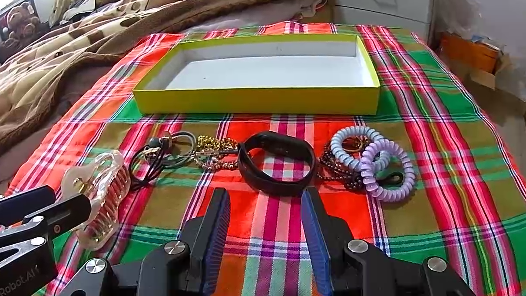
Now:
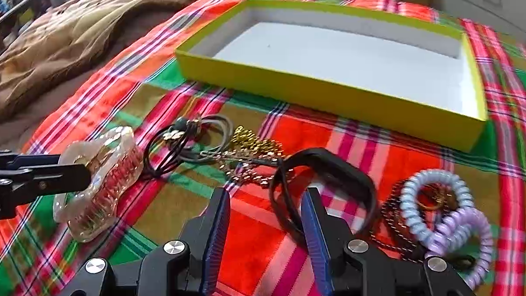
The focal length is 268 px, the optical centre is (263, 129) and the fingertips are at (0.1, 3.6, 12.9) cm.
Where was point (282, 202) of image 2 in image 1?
[248, 172]
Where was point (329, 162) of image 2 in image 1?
[275, 139]
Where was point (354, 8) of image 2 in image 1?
[267, 36]
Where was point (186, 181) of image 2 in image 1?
[171, 180]
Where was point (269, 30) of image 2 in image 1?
[202, 65]
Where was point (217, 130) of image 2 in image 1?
[183, 142]
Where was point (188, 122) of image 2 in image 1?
[160, 140]
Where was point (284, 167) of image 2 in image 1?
[244, 148]
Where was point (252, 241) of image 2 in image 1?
[236, 203]
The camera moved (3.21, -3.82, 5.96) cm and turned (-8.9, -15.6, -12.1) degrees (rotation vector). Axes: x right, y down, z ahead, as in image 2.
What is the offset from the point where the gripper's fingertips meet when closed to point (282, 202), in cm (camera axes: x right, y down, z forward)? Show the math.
In image 1: (248, 172)
Lens distortion: small
Corrected for the turn = (248, 172) rotated by (8.9, 15.6, 12.1) degrees = (317, 134)
Shift in y = 134 - 202 = -68 px
Pixels from centre = 134 - 129 = 5 px
Depth = (focal length * move down - pixels from centre * move ahead) / shift = (268 * (-3.82) - 5 * 5.96) / (-68) = (-1023.76 - 29.8) / (-68) = -1053.56 / (-68) = 15.5 cm
Right of the camera = (x - centre x) * depth / focal length = (282 - 263) * 15.5 / 268 = 1.1 cm
Down from the camera = (y - centre y) * depth / focal length = (202 - 129) * 15.5 / 268 = 4.2 cm
From the fingertips = (right, down, depth) - fingertips = (1.1, 4.2, 15.5) - (0.1, 3.6, 12.9) = (1.0, 0.6, 2.6) cm
Between the fingers? no
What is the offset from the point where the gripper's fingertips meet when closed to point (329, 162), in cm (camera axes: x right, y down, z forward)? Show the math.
In image 1: (275, 139)
Lens distortion: small
Corrected for the turn = (275, 139) rotated by (8.9, 15.6, 12.1) degrees = (353, 107)
Shift in y = 107 - 162 = -55 px
Pixels from centre = 107 - 129 = -22 px
Depth = (focal length * move down - pixels from centre * move ahead) / shift = (268 * (-3.82) - (-22) * 5.96) / (-55) = (-1023.76 - (-131.12)) / (-55) = -892.64 / (-55) = 16.2 cm
Right of the camera ≈ 4.1 cm
Down from the camera ≈ 2.1 cm
From the fingertips = (right, down, depth) - fingertips = (4.1, 2.1, 16.2) - (0.1, 3.6, 12.9) = (4.0, -1.5, 3.3) cm
Between the fingers? no
